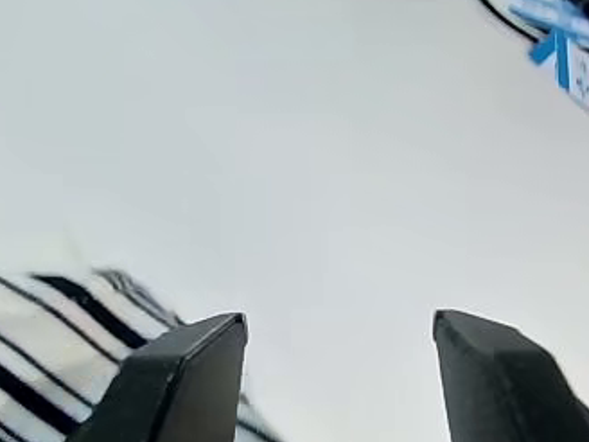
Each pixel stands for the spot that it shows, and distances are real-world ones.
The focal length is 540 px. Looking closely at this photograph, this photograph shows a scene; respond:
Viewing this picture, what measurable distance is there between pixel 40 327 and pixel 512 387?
105mm

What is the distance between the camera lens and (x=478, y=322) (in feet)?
0.28

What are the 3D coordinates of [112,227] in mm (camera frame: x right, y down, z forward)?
(-49, 2, 156)

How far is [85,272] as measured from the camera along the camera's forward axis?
14.2 centimetres

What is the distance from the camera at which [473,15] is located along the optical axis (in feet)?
1.34

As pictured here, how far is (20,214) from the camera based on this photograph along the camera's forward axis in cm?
14.7

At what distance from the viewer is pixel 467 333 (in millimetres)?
80

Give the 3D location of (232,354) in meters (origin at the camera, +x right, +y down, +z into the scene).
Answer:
(-0.011, 0.023, 0.094)

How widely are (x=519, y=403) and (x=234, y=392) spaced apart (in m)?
0.05

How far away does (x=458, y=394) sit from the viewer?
0.08 meters

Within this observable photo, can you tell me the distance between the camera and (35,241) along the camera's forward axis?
14.3 cm

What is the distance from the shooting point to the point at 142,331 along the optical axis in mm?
137

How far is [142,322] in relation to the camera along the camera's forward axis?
13.8cm

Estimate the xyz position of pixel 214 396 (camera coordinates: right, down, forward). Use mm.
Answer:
(-13, 28, 85)

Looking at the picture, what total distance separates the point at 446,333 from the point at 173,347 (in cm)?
4.4
